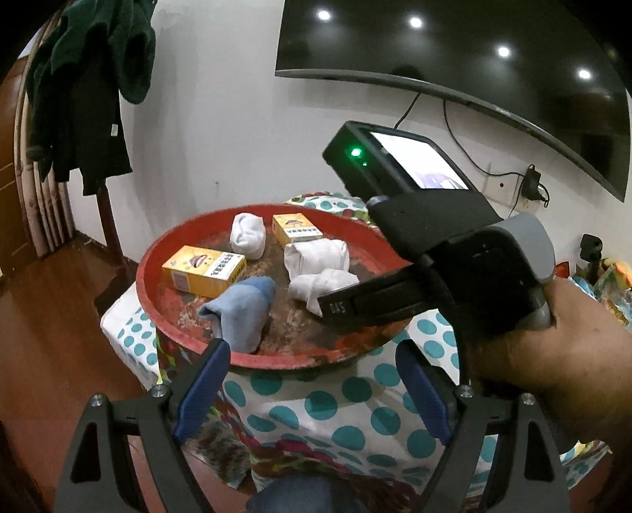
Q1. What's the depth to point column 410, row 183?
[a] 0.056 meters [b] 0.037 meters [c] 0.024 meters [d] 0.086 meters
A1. d

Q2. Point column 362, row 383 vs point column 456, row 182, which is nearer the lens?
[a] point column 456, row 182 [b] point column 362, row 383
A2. a

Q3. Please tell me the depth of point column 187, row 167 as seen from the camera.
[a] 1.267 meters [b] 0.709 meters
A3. b

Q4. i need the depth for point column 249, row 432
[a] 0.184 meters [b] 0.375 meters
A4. a

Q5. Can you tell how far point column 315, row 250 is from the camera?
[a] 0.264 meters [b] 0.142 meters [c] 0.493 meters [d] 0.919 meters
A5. a

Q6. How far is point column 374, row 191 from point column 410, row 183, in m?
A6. 0.019 meters

